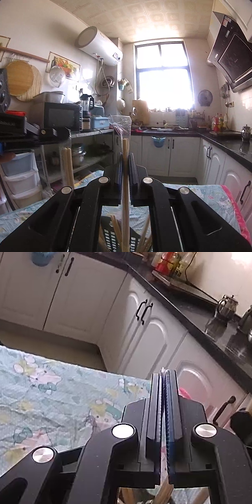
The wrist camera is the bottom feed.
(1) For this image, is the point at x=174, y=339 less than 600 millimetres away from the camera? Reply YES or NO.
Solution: NO
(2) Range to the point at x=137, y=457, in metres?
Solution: Depth: 0.080 metres.
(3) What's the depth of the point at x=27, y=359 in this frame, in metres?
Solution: The depth is 0.604 metres.
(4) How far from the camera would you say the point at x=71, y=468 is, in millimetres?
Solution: Roughly 79 millimetres from the viewpoint.
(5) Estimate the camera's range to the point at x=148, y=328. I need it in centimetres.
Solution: Close to 125.6 centimetres.
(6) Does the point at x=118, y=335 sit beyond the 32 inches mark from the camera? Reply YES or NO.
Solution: YES
